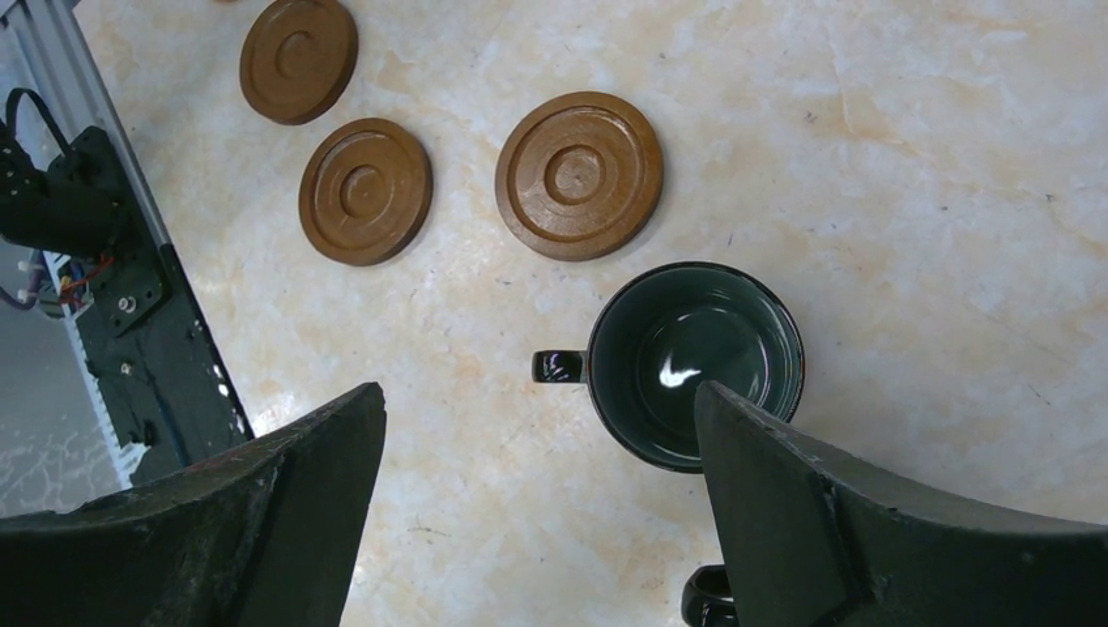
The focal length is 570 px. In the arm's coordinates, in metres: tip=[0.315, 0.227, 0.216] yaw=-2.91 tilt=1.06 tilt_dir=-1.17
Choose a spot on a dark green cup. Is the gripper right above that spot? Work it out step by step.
Dark green cup: pixel (694, 325)
Spot straight below the gripper: (618, 403)
Gap right in the image ~ 0.034 m
Gap up in the image ~ 0.042 m
Image right, in the arm's axes = (cos(yaw), sin(yaw)) = (cos(-2.91), sin(-2.91)) = (-0.973, -0.230)
Image up, in the arm's axes = (-sin(yaw), cos(yaw)) = (0.230, -0.973)
Move = gap right * image right + gap up * image up = 0.034 * (-0.973, -0.230) + 0.042 * (0.230, -0.973) = (-0.023, -0.049) m
Goal = tip + move = (0.315, 0.227) + (-0.023, -0.049) = (0.292, 0.178) m
Distance to move = sqrt((-0.023)**2 + (-0.049)**2) = 0.054 m
Lined up (within 0.02 m)? 0.054 >= 0.02, so no
